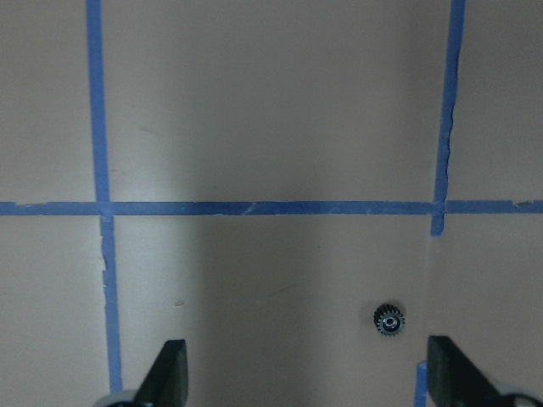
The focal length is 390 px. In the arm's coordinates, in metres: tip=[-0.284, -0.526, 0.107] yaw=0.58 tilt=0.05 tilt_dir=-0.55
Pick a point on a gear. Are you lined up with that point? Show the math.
Gear: at (389, 320)
Where the gripper would land: (288, 253)
Offset right in the image ≈ 0.076 m
Offset up in the image ≈ -0.053 m
Image right, in the arm's axes = (cos(yaw), sin(yaw)) = (cos(0.58), sin(0.58)) = (0.836, 0.548)
Image up, in the arm's axes = (-sin(yaw), cos(yaw)) = (-0.548, 0.836)
Move = offset right × image right + offset up × image up = 0.076 × (0.836, 0.548) + (-0.053) × (-0.548, 0.836) = (0.093, -0.003) m
Goal = tip + move = (-0.284, -0.526) + (0.093, -0.003) = (-0.191, -0.529) m
Distance to move = √(0.093² + (-0.003)²) = 0.093 m
Lined up (within 0.02 m)? 0.093 ≥ 0.02, so no
